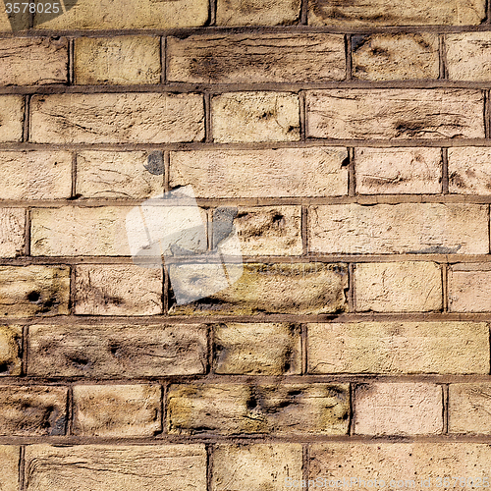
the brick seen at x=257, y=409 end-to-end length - 220 mm
